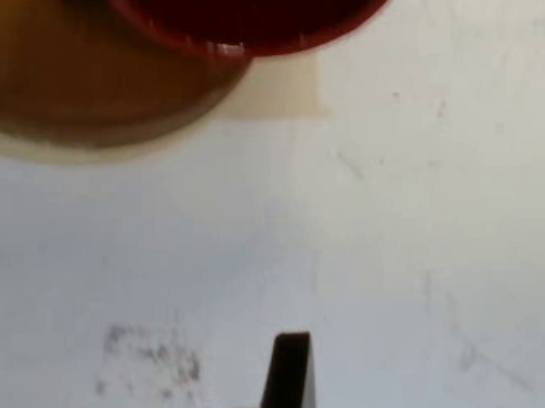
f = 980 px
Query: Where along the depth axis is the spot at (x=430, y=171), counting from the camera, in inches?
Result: About 15.0 in.
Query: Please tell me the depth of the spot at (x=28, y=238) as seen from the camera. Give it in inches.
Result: About 14.1 in.
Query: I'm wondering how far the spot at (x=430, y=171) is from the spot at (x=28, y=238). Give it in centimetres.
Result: About 15.1 cm.
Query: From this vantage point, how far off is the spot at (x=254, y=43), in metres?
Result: About 0.345 m.
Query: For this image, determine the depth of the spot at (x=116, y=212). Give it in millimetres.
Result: About 364 mm.
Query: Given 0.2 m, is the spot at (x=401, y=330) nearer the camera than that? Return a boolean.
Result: False
